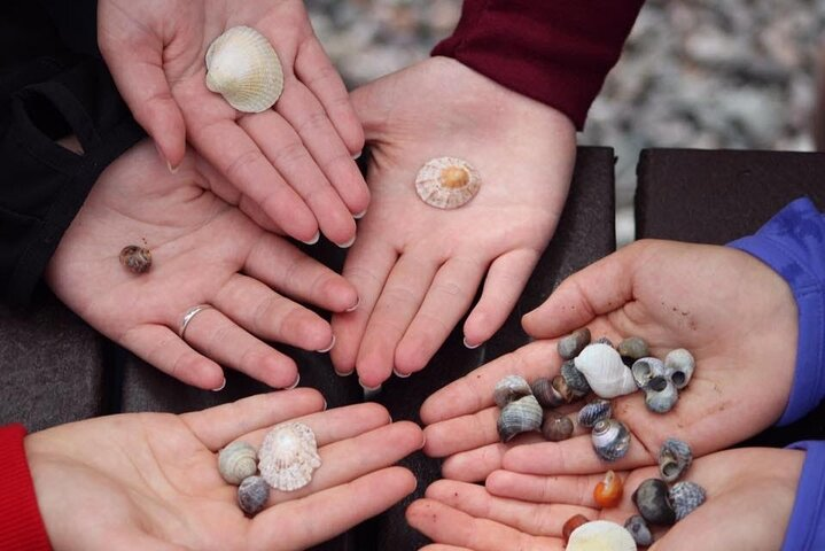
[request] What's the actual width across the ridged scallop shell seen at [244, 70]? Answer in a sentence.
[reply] The ridged scallop shell seen at [244, 70] is approximately 45 mm in width.
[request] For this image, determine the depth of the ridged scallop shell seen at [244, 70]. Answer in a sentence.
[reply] As far as I can tell, the ridged scallop shell seen at [244, 70] is 727 mm from the camera.
